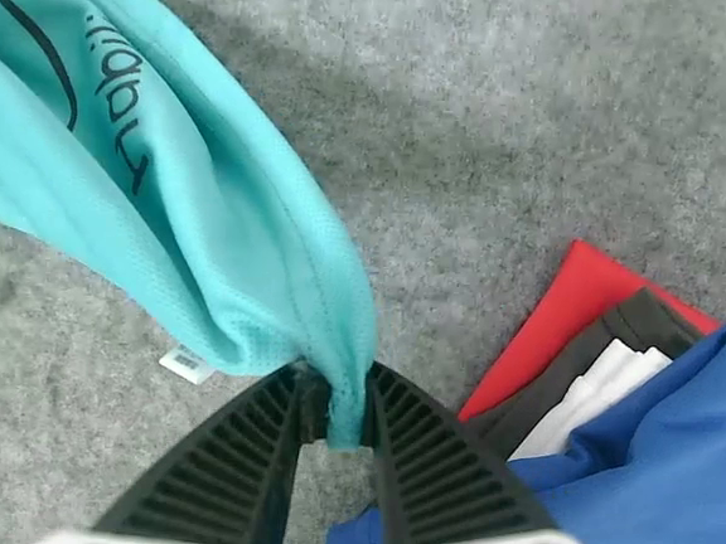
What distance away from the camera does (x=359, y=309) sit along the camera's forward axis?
13.8 cm

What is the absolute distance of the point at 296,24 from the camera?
202mm

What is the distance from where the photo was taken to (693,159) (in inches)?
8.81

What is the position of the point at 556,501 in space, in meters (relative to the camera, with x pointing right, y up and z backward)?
(0.057, -0.068, -0.167)

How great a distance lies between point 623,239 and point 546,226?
1.31 inches

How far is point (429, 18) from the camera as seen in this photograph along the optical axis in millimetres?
205

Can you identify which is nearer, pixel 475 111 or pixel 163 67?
pixel 163 67

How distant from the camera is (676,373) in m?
0.175

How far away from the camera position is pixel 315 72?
20.6 cm

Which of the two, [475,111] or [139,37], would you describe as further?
[475,111]

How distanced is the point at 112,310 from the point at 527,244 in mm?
162

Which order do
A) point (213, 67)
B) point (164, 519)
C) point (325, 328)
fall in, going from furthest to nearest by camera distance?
point (213, 67) > point (325, 328) > point (164, 519)

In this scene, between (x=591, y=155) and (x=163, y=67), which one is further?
(x=591, y=155)

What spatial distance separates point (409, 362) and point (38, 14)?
0.174m

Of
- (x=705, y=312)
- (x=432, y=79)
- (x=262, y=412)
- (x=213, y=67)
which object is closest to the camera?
(x=262, y=412)

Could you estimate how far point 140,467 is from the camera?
232 millimetres

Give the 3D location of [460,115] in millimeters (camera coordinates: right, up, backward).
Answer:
(37, 59, -213)

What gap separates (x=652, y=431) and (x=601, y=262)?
0.074 metres

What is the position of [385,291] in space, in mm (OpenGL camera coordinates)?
(9, -8, -225)

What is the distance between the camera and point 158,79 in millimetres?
170

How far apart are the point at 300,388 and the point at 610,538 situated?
0.110 m

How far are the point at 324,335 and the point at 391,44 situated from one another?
0.121m

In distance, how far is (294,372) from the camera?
0.127m
